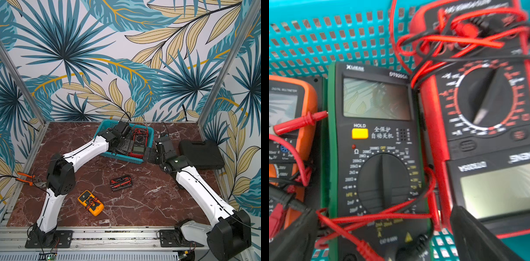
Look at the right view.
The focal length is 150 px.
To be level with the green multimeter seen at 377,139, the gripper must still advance 1.7 in.
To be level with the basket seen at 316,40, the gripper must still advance 4.9 in.
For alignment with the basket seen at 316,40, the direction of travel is left.
